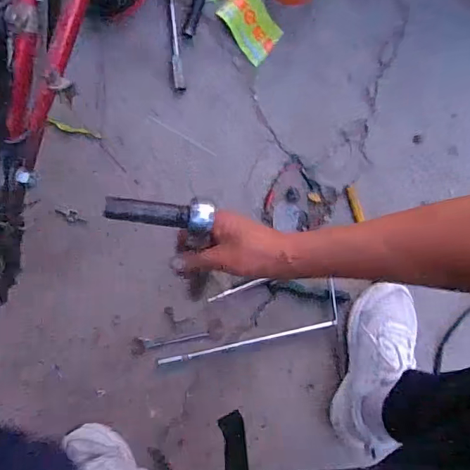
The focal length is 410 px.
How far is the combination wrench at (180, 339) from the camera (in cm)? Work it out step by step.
Edges: (131, 347), (210, 337)
Actual size across the view ≈ 12.5 cm
Size in the image = √((210 - 131)² + (347 - 337)²) = 80 px
Distance = focal length · actual size / size in the image = 410 · 12.5 / 80 = 64.1 cm
